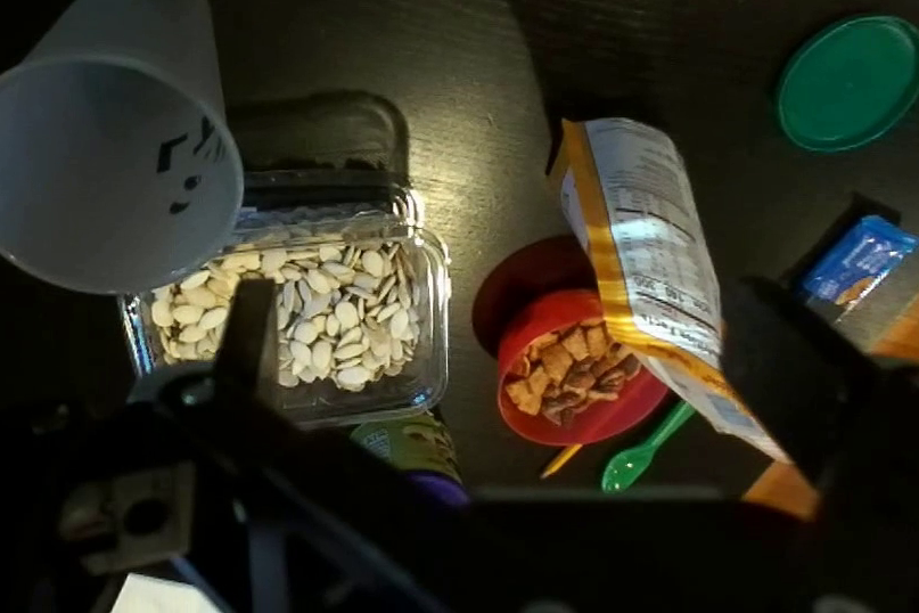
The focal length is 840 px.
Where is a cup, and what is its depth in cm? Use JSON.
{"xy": [97, 161], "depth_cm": 36.4}
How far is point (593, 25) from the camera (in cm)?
46.6
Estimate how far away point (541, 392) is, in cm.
57.8
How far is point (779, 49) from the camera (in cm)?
48.5
